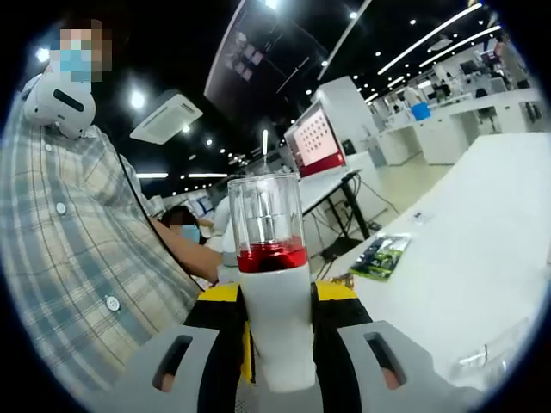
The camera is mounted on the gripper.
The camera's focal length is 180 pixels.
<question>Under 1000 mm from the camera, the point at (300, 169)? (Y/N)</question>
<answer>Y</answer>
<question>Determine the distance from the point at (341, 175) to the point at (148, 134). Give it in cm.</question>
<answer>Around 277.8 cm.</answer>
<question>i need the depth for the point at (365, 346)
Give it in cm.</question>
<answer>Approximately 4.4 cm.</answer>
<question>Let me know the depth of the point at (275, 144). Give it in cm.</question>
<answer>Roughly 456.8 cm from the viewpoint.</answer>
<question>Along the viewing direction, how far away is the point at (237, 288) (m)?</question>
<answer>Roughly 0.093 m.</answer>
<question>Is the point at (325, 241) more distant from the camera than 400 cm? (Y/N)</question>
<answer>N</answer>
